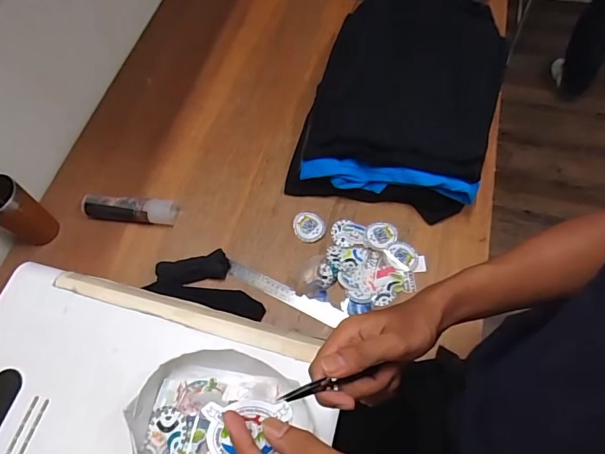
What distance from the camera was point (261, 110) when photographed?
3.172 ft

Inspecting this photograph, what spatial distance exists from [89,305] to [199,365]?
0.185 m

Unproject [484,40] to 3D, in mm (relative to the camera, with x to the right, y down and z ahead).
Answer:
(557, -570, 1280)

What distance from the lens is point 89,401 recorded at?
0.538 m

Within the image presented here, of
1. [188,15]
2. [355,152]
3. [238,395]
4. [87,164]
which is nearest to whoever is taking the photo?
[238,395]

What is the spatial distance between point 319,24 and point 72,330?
36.27 inches

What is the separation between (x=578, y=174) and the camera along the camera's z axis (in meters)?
1.751

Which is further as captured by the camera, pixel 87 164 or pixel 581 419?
pixel 87 164

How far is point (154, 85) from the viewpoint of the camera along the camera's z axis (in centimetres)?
98.7

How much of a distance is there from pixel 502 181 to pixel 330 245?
1.244m

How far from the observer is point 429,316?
36.7 centimetres

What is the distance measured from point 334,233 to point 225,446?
1.808 feet

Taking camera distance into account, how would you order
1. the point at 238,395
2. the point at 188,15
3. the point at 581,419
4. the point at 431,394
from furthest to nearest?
the point at 188,15
the point at 431,394
the point at 238,395
the point at 581,419

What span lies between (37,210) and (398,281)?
676 millimetres

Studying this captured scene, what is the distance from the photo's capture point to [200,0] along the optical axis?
110.3cm

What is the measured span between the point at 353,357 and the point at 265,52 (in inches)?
35.35

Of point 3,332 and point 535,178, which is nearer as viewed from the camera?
point 3,332

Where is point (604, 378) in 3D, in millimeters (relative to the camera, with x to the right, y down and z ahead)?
(223, 111, 308)

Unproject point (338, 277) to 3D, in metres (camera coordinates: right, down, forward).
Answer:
(0.065, 0.089, 0.753)

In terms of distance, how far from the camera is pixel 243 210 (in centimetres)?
84.4

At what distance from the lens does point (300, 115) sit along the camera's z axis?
3.051ft

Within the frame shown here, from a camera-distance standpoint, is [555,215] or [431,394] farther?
[555,215]

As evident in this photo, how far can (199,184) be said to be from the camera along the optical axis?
2.896 feet
